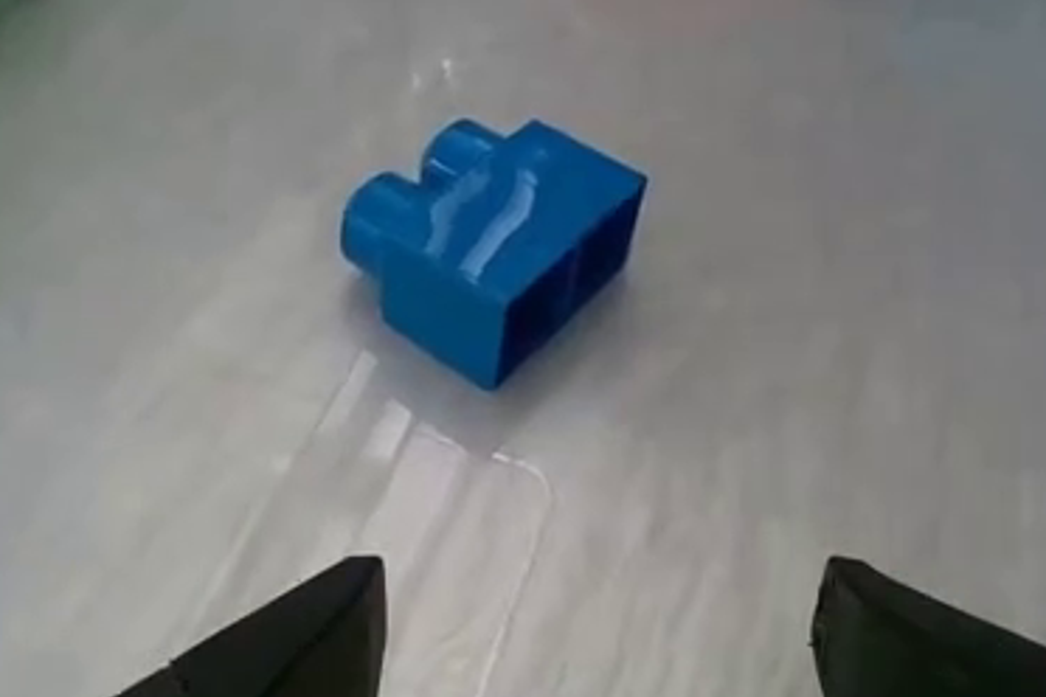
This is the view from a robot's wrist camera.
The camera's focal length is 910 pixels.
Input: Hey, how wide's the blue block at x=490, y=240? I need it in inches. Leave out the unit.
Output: 3
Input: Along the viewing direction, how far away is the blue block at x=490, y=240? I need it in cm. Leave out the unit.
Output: 21
